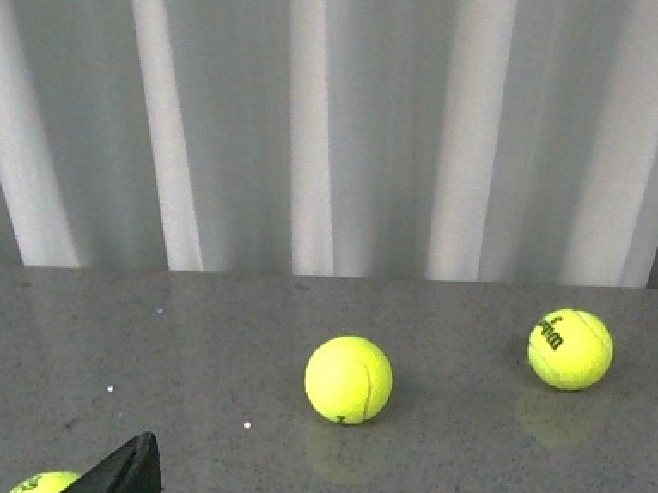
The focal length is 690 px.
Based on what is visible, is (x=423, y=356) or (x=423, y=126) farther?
(x=423, y=126)

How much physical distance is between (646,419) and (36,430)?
1.584 feet

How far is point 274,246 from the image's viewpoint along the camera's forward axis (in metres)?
0.757

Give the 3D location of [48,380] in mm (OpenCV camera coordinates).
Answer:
(-234, 113, 578)

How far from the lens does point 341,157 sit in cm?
68.2

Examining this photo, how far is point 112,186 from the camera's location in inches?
29.60

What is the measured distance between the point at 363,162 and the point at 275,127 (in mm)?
92

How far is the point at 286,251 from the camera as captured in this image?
0.753 m

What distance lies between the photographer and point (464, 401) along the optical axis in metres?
0.554

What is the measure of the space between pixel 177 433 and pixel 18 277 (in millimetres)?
331

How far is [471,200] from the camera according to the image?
0.698 metres

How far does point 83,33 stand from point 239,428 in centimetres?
40.4

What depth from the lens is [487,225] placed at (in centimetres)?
70.8

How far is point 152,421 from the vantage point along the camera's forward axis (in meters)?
0.530

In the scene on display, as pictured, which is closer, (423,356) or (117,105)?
(423,356)

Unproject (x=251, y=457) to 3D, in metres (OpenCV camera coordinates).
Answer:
(-0.057, 0.155, 0.493)

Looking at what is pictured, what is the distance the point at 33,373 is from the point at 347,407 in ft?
0.916

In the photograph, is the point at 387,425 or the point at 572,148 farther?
the point at 572,148

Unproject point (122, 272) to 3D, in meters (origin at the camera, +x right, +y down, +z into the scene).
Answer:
(-0.222, 0.029, 0.756)

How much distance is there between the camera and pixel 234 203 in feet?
2.410

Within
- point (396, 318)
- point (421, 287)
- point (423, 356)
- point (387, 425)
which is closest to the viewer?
point (387, 425)

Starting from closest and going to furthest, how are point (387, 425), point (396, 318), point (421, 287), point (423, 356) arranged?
1. point (387, 425)
2. point (423, 356)
3. point (396, 318)
4. point (421, 287)

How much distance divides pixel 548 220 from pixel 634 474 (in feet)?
1.053
